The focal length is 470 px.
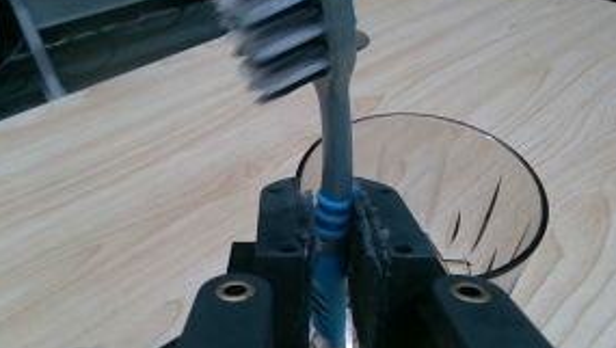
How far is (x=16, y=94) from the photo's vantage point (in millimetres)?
1556

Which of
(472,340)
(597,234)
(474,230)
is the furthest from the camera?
(597,234)

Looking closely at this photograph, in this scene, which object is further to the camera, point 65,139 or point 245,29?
point 65,139

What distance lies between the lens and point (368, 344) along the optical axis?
8.4 cm

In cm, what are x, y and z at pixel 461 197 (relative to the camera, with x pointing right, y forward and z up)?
(6.2, 19.4, -1.0)

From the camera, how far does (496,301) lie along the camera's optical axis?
0.07m

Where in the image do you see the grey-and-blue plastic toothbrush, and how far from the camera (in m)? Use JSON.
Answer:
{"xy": [329, 150], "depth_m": 0.091}

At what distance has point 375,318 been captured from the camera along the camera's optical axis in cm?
8.0

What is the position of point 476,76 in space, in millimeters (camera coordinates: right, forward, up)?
(136, 392, 78)

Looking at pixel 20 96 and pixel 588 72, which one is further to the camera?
pixel 20 96

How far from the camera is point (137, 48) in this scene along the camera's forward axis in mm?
1791

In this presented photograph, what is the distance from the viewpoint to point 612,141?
32.8 cm

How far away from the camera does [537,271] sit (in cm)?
24.8

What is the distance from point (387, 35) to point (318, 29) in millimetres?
388

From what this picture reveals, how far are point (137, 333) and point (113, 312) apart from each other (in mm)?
19

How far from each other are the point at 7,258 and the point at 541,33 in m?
0.46

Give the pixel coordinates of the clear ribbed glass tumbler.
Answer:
[513,202]

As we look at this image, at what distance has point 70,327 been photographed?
0.22m
